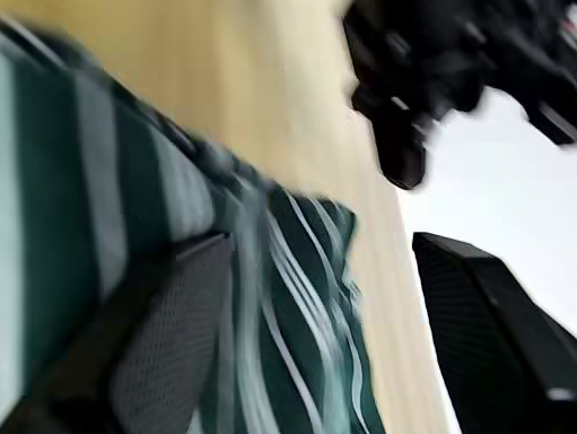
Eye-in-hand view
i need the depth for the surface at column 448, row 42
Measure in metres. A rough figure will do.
Somewhere near 0.13m.
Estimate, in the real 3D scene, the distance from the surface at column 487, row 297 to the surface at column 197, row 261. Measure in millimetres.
About 59mm.
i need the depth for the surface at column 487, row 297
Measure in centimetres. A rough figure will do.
6cm or so.
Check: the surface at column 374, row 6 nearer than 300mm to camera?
yes
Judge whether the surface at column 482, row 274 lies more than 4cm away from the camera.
yes
